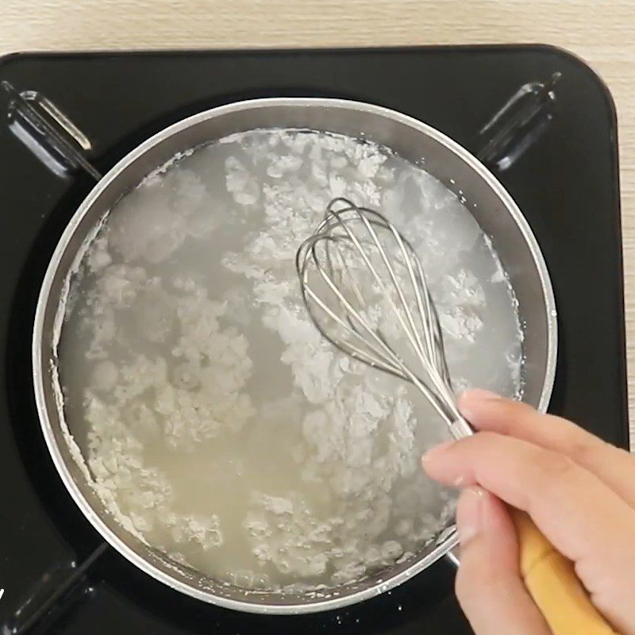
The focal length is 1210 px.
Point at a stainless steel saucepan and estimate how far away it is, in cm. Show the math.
Location: (310, 118)
Edge pixels: (80, 507), (465, 150)
Span in the image = √((465 - 80)² + (507 - 150)²) = 525 px
True span ≈ 18.0 cm
Distance from the camera = focal length · true span / span in the image = 1210 · 18.0 / 525 = 41.5 cm
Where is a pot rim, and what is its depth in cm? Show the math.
Location: (63, 244)
Edge pixels: (119, 549), (432, 128)
Span in the image = √((432 - 119)² + (549 - 128)²) = 525 px
True span ≈ 17.6 cm
Distance from the camera = focal length · true span / span in the image = 1210 · 17.6 / 525 = 40.6 cm
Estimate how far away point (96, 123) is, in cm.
43.0
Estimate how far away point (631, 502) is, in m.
0.335
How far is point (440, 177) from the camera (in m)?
0.439
